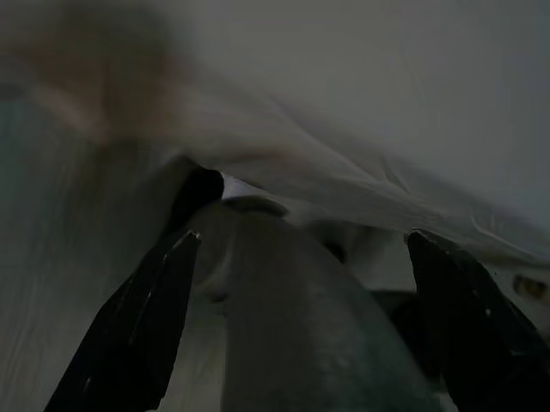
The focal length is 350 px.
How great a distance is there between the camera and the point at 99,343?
6.7cm

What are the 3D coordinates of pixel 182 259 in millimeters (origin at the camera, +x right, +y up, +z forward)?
(-26, -15, 96)

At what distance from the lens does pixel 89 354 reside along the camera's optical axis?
6.5 centimetres

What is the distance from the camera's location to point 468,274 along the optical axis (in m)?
0.080

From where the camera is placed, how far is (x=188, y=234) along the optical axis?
0.103m

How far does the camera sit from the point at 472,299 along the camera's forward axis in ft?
0.255

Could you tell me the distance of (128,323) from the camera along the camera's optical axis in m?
0.070

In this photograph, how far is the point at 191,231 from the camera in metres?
0.108

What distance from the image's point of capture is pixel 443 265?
0.089 m

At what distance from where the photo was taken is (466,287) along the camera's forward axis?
0.261ft

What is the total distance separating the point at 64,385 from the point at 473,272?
0.286 feet

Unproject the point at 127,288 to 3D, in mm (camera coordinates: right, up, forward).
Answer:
(-33, -18, 77)

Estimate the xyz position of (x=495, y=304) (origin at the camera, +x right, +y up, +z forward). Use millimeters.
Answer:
(45, -21, 72)

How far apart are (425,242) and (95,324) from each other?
0.090 meters
